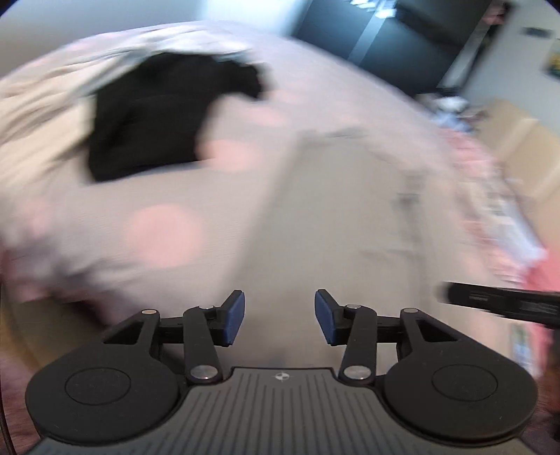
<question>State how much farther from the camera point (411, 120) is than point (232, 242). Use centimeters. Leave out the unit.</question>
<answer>72.6</answer>
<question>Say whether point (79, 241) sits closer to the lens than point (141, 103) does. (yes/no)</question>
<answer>Yes.</answer>
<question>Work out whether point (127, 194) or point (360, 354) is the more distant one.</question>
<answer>point (127, 194)</answer>
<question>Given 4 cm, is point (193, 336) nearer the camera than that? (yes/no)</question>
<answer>No.</answer>
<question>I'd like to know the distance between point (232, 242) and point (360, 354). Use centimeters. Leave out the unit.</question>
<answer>19.5</answer>
